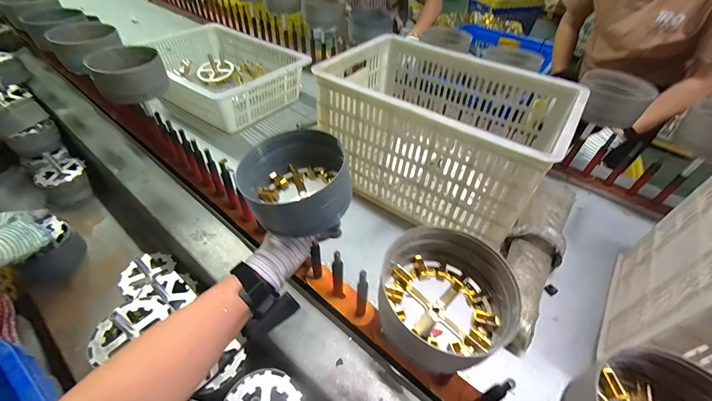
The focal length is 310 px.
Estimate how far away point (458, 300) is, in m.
0.301
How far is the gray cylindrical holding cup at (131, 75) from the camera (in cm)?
67.2
